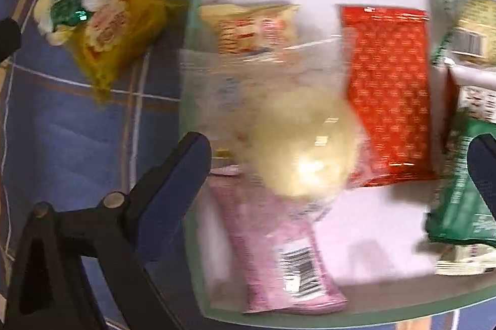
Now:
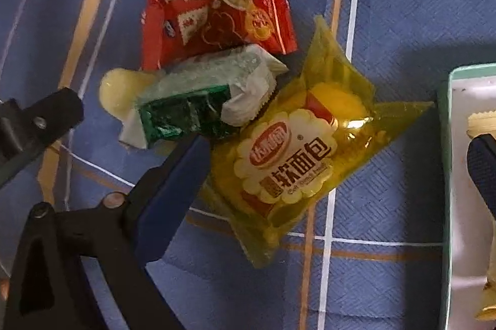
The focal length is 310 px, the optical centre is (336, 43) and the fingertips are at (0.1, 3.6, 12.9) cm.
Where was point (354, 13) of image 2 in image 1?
out of view
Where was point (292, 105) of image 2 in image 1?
out of view
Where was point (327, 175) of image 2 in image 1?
[126, 34]
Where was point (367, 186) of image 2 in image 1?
[165, 59]
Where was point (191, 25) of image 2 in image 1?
out of view
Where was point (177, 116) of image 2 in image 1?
[66, 9]
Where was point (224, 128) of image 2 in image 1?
[85, 13]
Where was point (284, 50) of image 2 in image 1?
out of view
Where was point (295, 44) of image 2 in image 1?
out of view
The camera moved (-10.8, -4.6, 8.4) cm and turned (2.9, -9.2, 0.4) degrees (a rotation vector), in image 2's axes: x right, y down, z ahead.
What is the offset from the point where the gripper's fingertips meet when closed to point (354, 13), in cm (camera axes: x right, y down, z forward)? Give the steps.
In image 1: out of view, so can't triangulate
Depth by eye ≈ 17.1 cm
Right of the camera = (x - centre x) * depth / focal length = (354 - 336) * 17.1 / 310 = 1.0 cm
Down from the camera = (y - centre y) * depth / focal length = (13 - 43) * 17.1 / 310 = -1.7 cm
From the fingertips = (right, down, depth) - fingertips = (1.0, -1.7, 17.1) - (0.1, 3.6, 12.9) = (0.9, -5.3, 4.2) cm
Would closing now pinch that exact spot? no
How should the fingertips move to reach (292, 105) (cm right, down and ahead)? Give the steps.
In image 1: out of view, so can't triangulate
Depth by eye ≈ 11.2 cm
Right of the camera = (x - centre x) * depth / focal length = (292 - 336) * 11.2 / 310 = -1.6 cm
Down from the camera = (y - centre y) * depth / focal length = (105 - 43) * 11.2 / 310 = 2.2 cm
From the fingertips = (right, down, depth) - fingertips = (-1.6, 2.2, 11.2) - (0.1, 3.6, 12.9) = (-1.7, -1.4, -1.7) cm
Would closing now pinch that exact spot? maybe
